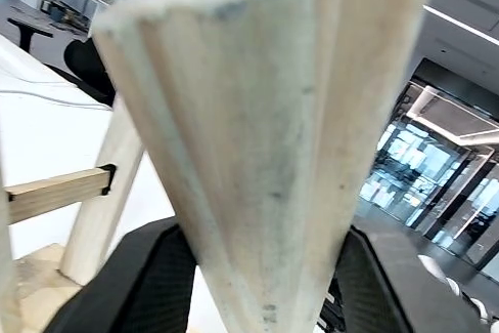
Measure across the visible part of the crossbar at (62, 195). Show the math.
Physical span ≈ 2.4 cm
Edges: (59, 176), (65, 206)
Span in the image = √((65 − 59)² + (206 − 176)²) = 31 px
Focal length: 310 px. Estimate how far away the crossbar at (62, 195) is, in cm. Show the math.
Distance from the camera = focal length × physical span / span in the image = 310 × 2.4 / 31 = 24.0 cm
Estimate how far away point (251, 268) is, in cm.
8.1
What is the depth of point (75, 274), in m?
0.303
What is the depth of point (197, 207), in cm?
7.0
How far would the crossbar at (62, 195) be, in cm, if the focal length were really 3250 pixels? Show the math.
Distance from the camera = focal length × physical span / span in the image = 3250 × 2.4 / 31 = 251.6 cm
